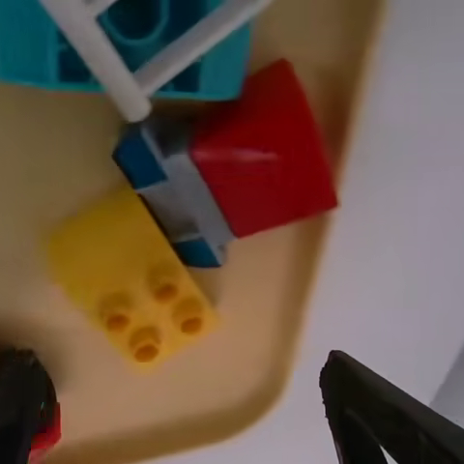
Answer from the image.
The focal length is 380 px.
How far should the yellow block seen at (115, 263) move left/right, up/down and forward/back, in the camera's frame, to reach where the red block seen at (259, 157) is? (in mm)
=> 38 mm to the right / 27 mm up / 14 mm back
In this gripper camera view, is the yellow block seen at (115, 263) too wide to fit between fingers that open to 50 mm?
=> no
